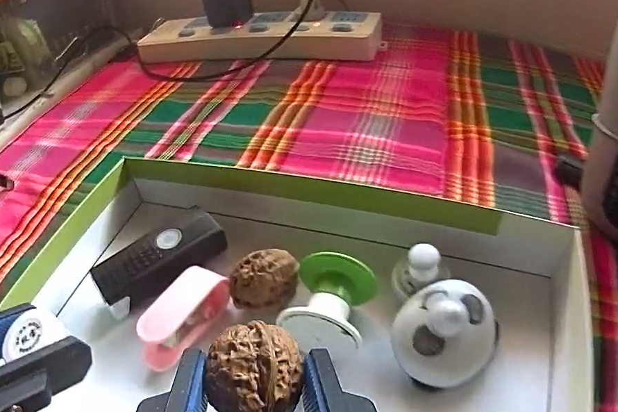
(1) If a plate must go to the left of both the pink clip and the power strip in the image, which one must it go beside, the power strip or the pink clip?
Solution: the pink clip
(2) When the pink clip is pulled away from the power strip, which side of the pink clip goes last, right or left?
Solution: right
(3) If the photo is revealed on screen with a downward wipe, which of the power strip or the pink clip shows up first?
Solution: the power strip
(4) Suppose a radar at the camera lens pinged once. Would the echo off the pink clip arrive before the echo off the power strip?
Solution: yes
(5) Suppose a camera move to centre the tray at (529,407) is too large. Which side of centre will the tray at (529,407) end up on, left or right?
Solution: left
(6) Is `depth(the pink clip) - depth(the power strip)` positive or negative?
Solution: negative
